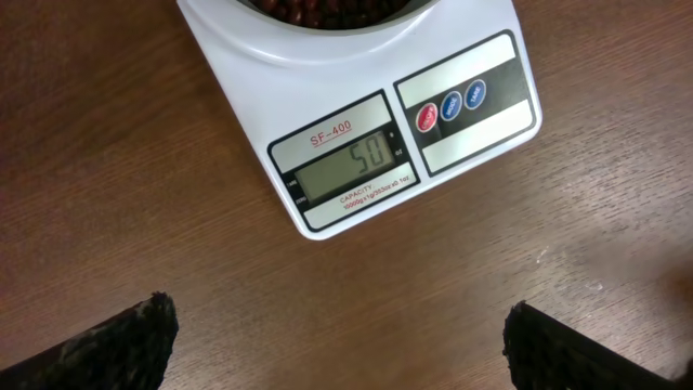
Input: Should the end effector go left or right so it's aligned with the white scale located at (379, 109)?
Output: Confirmed: right.
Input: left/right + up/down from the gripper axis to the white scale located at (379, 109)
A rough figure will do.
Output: Move 2 cm to the right and 3 cm up.
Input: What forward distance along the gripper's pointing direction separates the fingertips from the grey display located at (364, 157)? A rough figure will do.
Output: 11 cm more.
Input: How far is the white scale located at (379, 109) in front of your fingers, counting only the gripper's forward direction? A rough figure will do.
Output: I'd say 11 cm.
